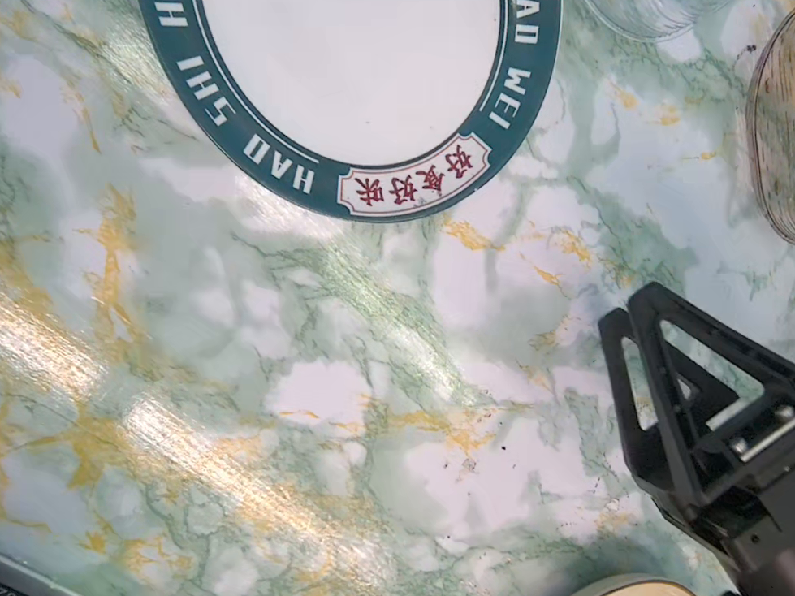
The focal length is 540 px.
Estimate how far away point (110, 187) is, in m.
0.224
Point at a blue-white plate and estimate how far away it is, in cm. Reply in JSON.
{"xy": [350, 1], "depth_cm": 24.3}
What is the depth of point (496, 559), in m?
0.352
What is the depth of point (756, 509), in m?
0.214
